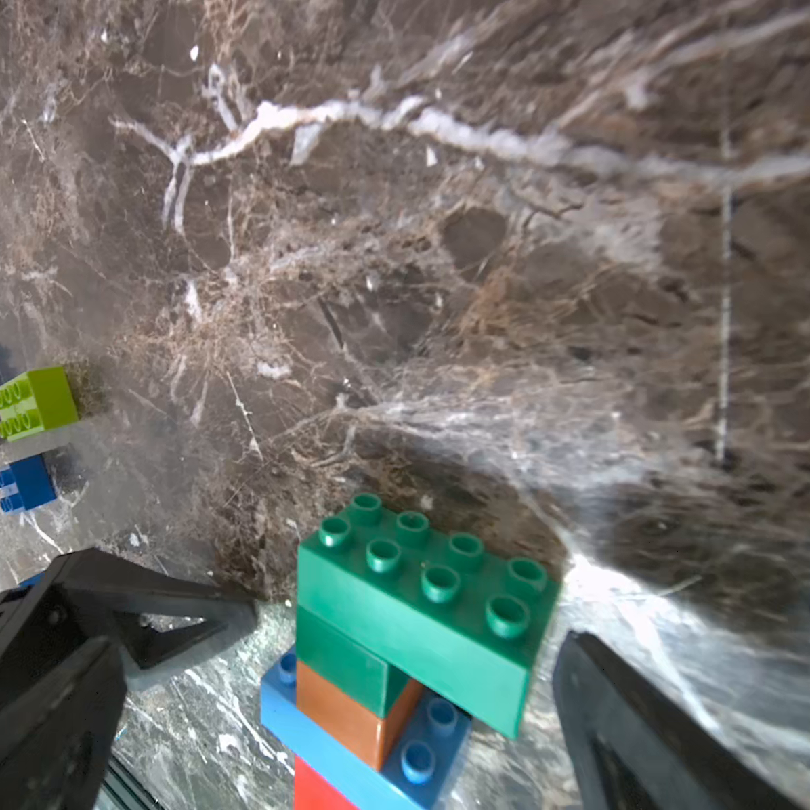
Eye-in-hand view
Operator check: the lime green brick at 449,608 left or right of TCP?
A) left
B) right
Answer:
B
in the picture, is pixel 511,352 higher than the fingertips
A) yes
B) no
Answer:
A
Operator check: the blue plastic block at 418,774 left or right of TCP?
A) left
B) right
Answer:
B
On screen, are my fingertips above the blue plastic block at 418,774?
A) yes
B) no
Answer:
A
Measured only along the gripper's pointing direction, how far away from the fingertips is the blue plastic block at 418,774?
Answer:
0.3 in
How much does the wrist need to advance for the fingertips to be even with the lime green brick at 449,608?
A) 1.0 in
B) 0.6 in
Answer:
B
